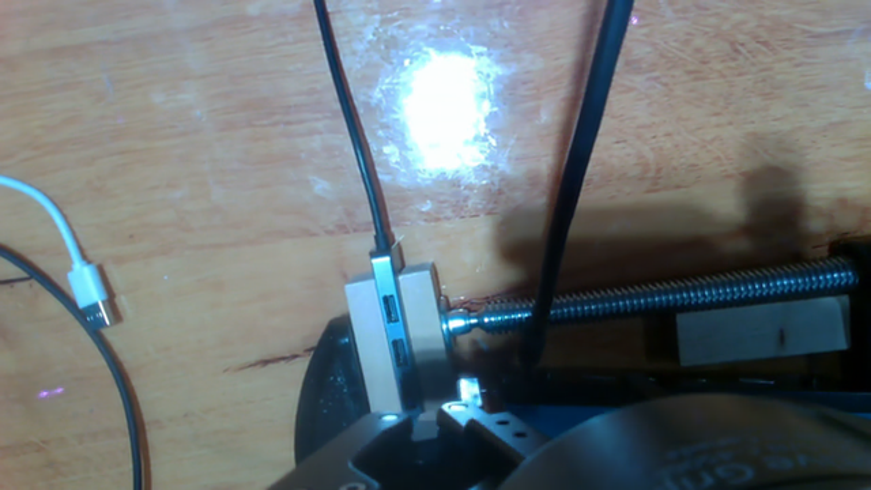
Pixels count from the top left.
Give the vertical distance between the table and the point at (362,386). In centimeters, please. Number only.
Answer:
1.7
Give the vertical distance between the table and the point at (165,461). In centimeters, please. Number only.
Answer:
0.0
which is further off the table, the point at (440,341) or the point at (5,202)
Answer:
point at (440,341)
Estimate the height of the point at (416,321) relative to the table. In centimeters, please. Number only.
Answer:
2.5
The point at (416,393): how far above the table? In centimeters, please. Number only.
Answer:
2.6
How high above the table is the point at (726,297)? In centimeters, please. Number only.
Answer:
1.9
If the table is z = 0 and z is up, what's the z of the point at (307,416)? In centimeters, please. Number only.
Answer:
1.5
